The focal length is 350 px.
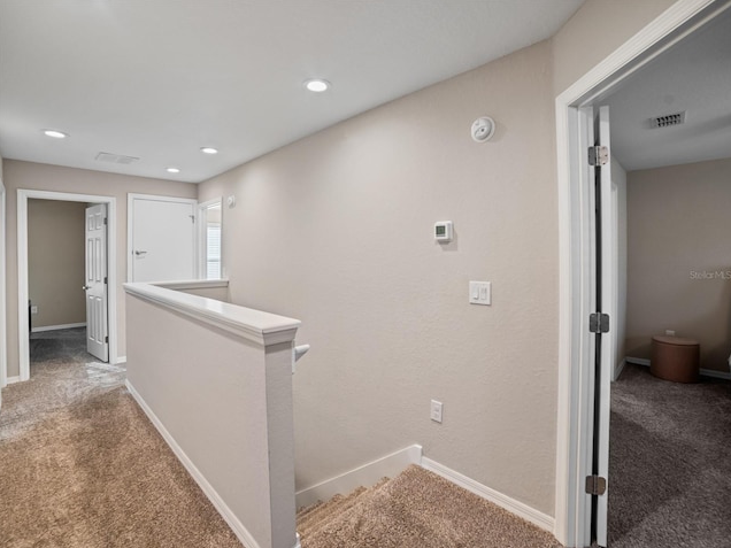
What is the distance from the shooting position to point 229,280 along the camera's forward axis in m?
4.35

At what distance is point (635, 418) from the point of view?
115 inches

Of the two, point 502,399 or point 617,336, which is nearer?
point 502,399

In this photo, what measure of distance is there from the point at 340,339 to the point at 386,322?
0.55m

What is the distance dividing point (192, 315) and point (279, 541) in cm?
111

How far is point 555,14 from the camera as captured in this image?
5.01 feet

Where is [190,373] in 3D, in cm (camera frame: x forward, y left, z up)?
(196, 98, -56)

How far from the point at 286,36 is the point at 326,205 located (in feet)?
4.48

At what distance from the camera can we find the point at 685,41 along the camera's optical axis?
1.05m

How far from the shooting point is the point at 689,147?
3.45m

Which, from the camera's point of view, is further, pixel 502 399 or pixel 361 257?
pixel 361 257

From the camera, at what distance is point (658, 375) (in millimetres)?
3903

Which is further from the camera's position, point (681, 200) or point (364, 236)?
point (681, 200)

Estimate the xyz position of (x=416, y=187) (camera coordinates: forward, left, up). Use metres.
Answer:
(2.25, -0.33, 0.55)

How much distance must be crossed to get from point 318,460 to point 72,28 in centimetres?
330

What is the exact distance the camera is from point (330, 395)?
2.98 m

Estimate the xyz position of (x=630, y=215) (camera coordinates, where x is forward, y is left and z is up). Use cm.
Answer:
(442, -334, 74)

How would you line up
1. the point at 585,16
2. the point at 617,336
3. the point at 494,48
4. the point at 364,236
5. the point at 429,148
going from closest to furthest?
the point at 585,16
the point at 494,48
the point at 429,148
the point at 364,236
the point at 617,336

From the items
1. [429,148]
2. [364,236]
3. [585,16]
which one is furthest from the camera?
[364,236]

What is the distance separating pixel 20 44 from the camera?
175 centimetres

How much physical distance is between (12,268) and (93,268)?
1.03m

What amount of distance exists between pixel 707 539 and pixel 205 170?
17.0 ft

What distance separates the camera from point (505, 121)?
72.1 inches
